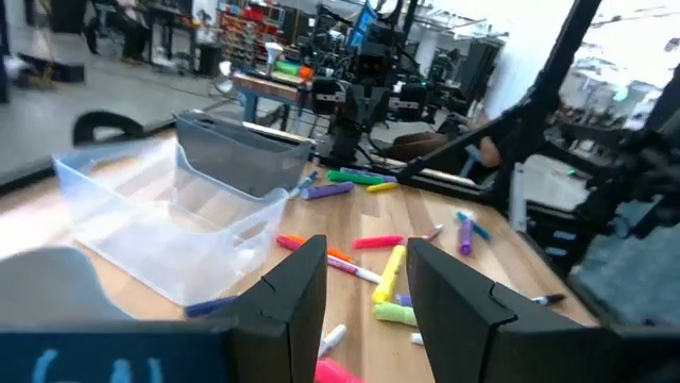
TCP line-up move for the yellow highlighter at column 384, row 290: 3.4 cm right / 16.9 cm down
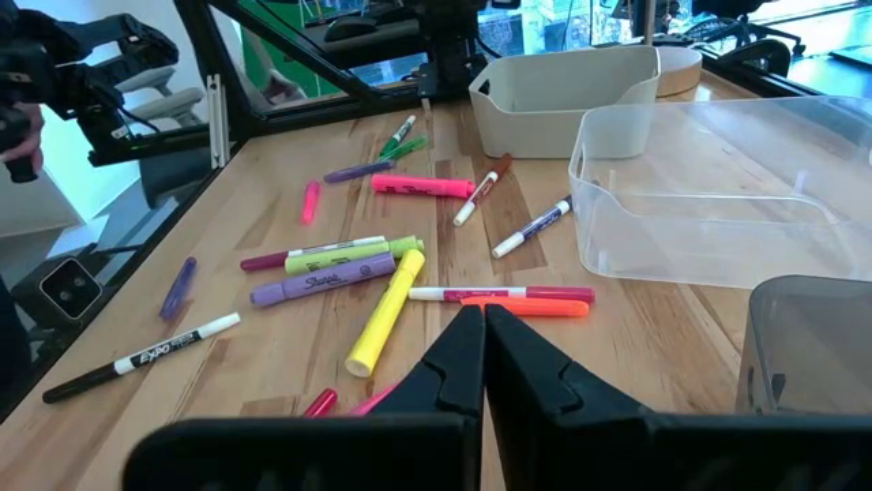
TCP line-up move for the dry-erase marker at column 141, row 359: 23.8 cm left / 14.0 cm down
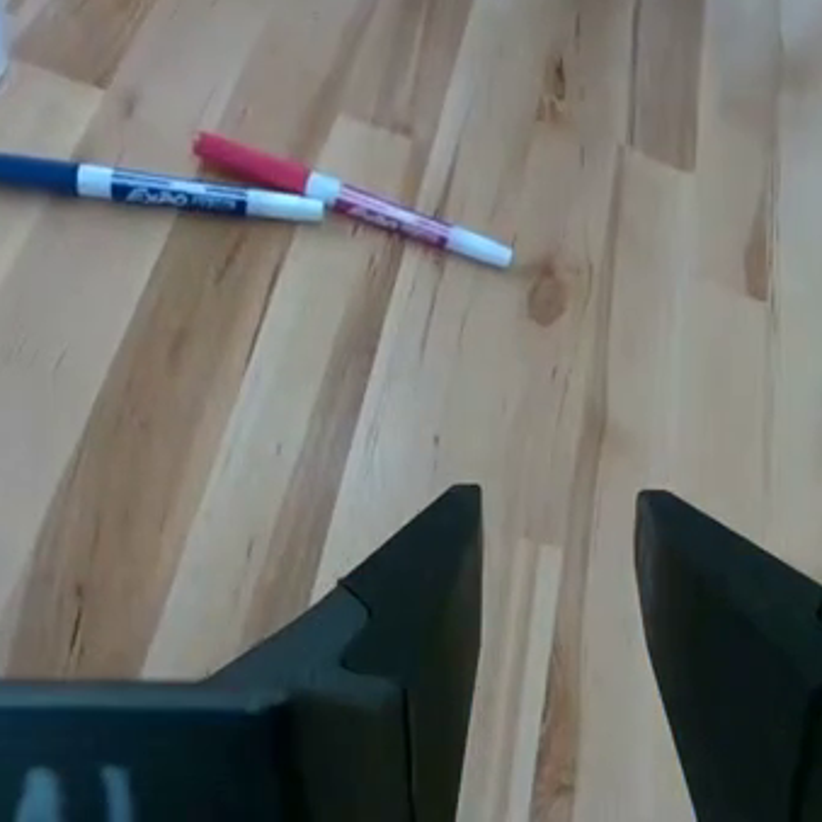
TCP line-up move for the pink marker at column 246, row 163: 11.4 cm left / 3.5 cm up
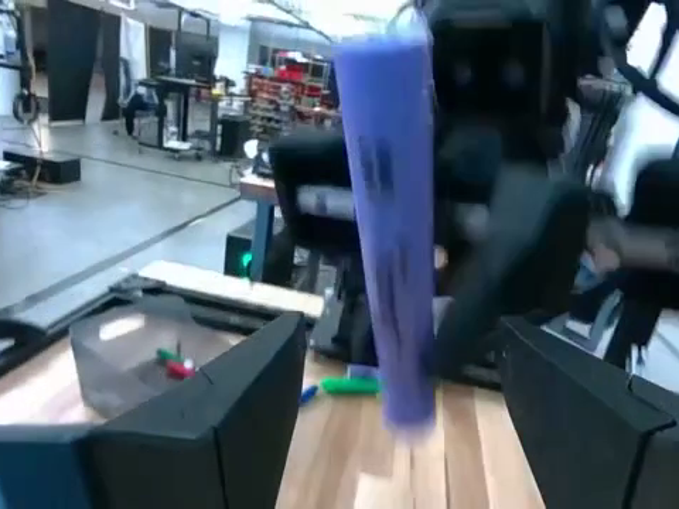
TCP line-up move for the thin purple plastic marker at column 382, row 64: 0.7 cm left / 6.1 cm up
